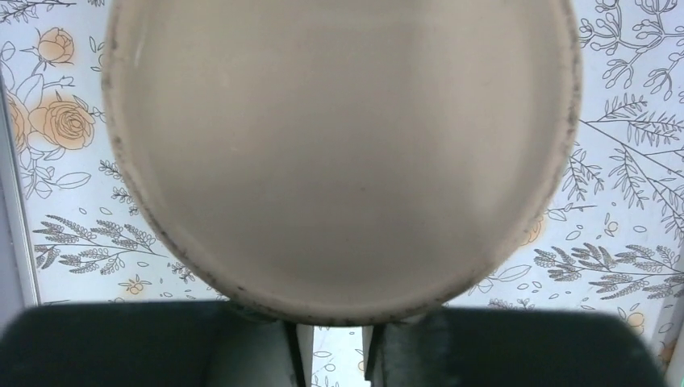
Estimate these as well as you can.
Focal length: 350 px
**Estimate, in the real 3D scene, the distance from the surface at (535, 297) to the surface at (563, 258).
(A) 0.030 m
(B) 0.057 m
(C) 0.015 m
(D) 0.109 m**
A

**Given the surface at (139, 283) and the surface at (90, 59), return the one farther from the camera.
(A) the surface at (90, 59)
(B) the surface at (139, 283)**
B

**Which has the larger depth value, the surface at (289, 52) or the surface at (563, 258)?
(A) the surface at (289, 52)
(B) the surface at (563, 258)**
B

**Please report the distance between the lens and the surface at (126, 215).
(A) 0.118 m
(B) 0.199 m
(C) 0.070 m**
B

